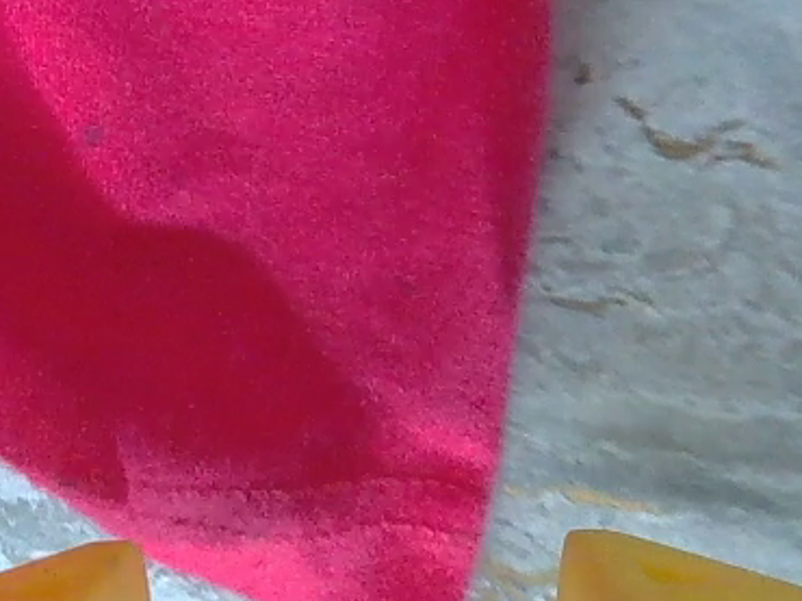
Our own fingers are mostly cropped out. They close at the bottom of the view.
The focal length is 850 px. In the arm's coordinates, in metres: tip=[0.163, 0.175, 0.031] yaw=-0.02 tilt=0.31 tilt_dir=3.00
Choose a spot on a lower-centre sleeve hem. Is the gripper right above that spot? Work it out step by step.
Lower-centre sleeve hem: at (389, 536)
Spot straight below the gripper: (395, 480)
Offset right in the image ≈ -0.001 m
Offset up in the image ≈ -0.008 m
Image right, in the arm's axes = (cos(yaw), sin(yaw)) = (cos(-0.02), sin(-0.02)) = (1.000, -0.020)
Image up, in the arm's axes = (-sin(yaw), cos(yaw)) = (0.020, 1.000)
Move = offset right × image right + offset up × image up = -0.001 × (1.000, -0.020) + (-0.008) × (0.020, 1.000) = (-0.001, -0.008) m
Goal = tip + move = (0.163, 0.175) + (-0.001, -0.008) = (0.162, 0.167) m
Length of the move = √((-0.001)² + (-0.008)²) = 0.008 m
Lined up (within 0.02 m)? 0.008 < 0.02, so yes
